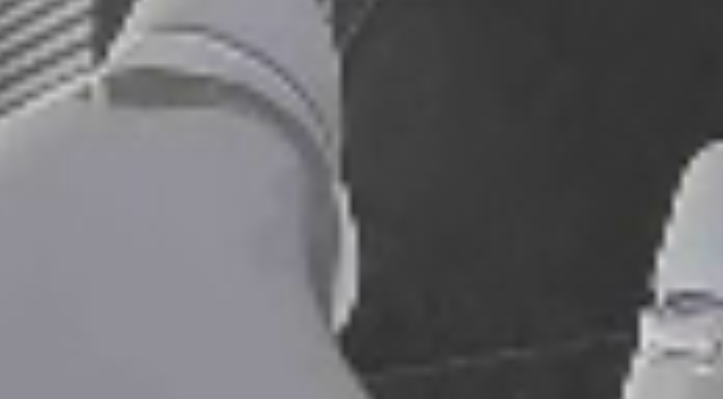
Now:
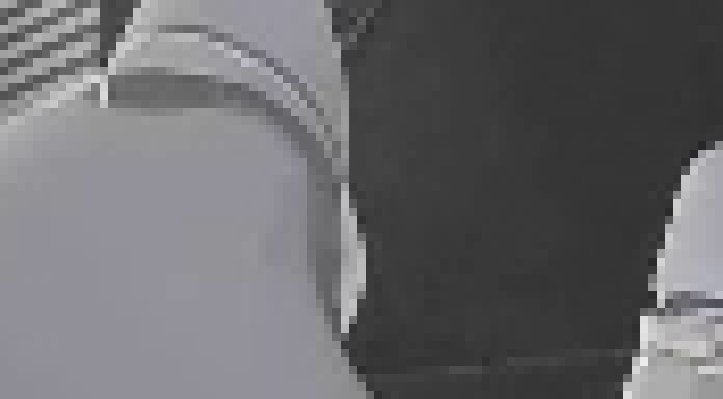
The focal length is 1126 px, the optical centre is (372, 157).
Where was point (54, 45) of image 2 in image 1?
[50, 60]
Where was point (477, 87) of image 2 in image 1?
[474, 82]
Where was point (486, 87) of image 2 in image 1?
[482, 81]
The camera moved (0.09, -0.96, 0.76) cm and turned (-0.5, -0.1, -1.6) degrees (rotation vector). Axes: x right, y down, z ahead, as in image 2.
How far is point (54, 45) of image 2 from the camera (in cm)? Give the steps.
Match in image 1: (50, 60)
Lens distortion: too large to triangulate
Estimated depth: about 141.0 cm
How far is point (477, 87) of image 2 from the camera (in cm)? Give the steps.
Match in image 1: (474, 82)
Lens distortion: too large to triangulate
Estimated depth: about 94.6 cm
